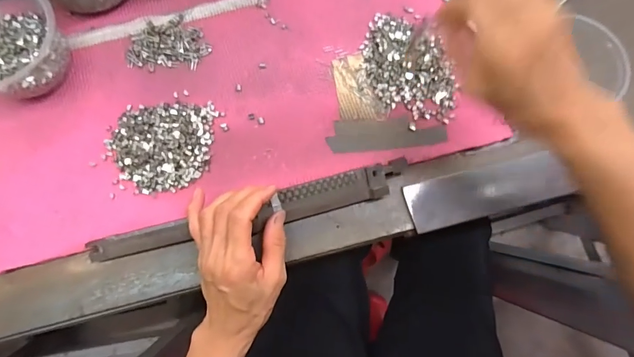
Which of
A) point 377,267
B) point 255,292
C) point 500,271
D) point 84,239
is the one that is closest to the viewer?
point 255,292

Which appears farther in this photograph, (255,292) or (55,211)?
(55,211)

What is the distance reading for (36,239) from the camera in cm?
34.3

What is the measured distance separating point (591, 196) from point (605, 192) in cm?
1.2

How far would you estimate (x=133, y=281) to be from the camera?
351 millimetres

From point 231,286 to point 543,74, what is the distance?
27.5cm

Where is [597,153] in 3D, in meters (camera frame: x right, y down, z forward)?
(0.190, -0.017, 0.247)

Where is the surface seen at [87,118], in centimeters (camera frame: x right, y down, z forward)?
(-23.8, -6.3, 37.7)

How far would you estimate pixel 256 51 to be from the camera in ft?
1.311

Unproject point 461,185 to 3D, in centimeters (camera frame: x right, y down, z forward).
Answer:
(14.9, 0.8, 37.6)

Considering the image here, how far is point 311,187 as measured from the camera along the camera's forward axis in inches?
13.94

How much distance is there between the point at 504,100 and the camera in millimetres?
255

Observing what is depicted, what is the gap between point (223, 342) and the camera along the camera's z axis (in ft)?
1.036

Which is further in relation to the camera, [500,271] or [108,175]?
[500,271]

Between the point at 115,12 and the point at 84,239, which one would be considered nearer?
the point at 84,239

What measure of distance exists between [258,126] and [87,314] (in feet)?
0.789

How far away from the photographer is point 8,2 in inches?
16.27

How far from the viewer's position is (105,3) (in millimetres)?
390

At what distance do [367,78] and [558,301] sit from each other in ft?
1.563

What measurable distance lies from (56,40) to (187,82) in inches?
5.08

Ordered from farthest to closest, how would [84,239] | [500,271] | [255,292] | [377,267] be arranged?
[377,267], [500,271], [84,239], [255,292]

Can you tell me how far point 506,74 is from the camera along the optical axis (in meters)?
0.241
